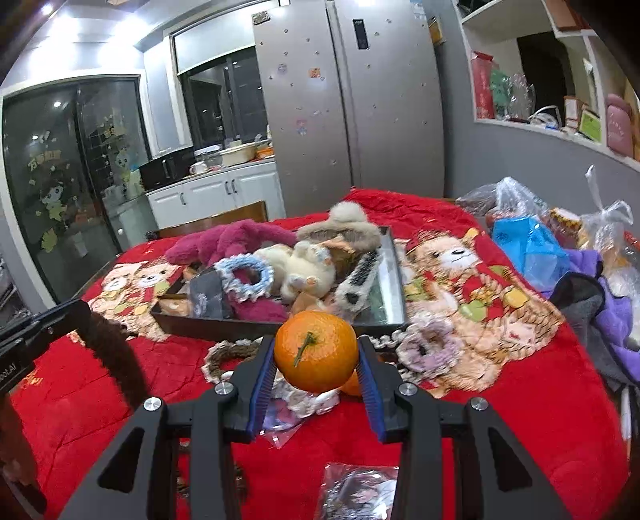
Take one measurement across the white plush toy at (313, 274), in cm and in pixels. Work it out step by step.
True span ≈ 5.8 cm
Opposite edges: (285, 269), (334, 279)
Apparent span = √((334 − 285)² + (279 − 269)²) = 50 px
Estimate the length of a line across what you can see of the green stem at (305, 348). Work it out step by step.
True span ≈ 1.6 cm
Opposite edges: (295, 367), (313, 334)
Apparent span = √((313 − 295)² + (367 − 334)²) = 38 px
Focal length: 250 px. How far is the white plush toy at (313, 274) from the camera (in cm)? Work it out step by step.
Distance from the camera = focal length × true span ÷ apparent span = 250 × 5.8 ÷ 50 = 29.0 cm
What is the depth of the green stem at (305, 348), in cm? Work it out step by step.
Distance from the camera = focal length × true span ÷ apparent span = 250 × 1.6 ÷ 38 = 10.5 cm
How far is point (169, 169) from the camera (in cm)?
160.5
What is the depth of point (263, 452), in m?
0.156
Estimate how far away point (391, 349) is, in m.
0.197
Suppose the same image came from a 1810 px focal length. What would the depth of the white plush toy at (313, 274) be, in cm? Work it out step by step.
Distance from the camera = focal length × true span ÷ apparent span = 1810 × 5.8 ÷ 50 = 210.0 cm
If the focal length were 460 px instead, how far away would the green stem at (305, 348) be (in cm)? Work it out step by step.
Distance from the camera = focal length × true span ÷ apparent span = 460 × 1.6 ÷ 38 = 19.4 cm
